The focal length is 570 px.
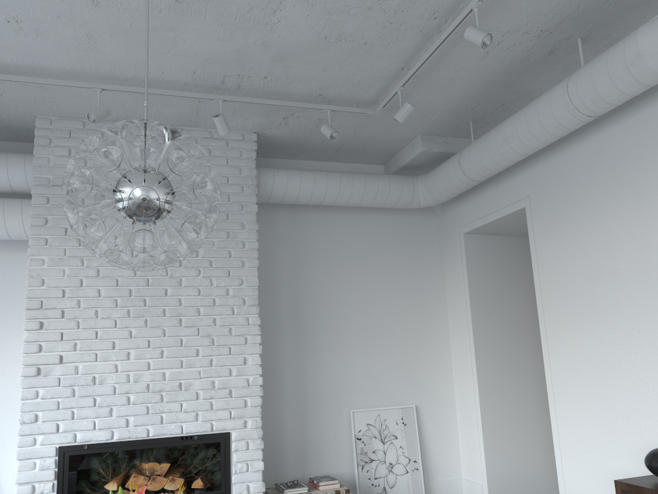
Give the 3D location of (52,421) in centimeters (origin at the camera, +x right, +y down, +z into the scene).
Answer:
(-189, 119, 389)

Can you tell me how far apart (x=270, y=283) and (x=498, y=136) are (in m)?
2.33

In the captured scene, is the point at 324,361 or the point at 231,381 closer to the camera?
the point at 231,381

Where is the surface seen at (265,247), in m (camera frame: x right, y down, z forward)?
(-0.58, 0.01, 5.20)

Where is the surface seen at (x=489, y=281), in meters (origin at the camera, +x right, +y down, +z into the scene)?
(1.52, 0.32, 5.38)

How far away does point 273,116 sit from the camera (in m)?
4.47

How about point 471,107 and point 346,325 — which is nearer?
point 471,107

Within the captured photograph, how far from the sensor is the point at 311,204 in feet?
16.7

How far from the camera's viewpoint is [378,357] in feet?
17.4

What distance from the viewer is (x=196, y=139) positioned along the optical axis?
4601 millimetres

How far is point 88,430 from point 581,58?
4.07m

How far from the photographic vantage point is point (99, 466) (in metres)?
3.92

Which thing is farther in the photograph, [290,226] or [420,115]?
[290,226]

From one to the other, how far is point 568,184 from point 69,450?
392cm

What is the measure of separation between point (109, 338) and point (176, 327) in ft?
1.54

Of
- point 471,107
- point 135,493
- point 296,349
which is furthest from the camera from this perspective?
point 296,349

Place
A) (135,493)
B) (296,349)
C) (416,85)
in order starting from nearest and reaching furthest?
1. (135,493)
2. (416,85)
3. (296,349)

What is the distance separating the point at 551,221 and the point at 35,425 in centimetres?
389

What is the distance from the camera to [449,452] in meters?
5.33

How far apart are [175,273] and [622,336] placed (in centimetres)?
312

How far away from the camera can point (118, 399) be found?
403cm

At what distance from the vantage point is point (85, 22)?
10.4 feet

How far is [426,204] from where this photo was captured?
5.28 meters
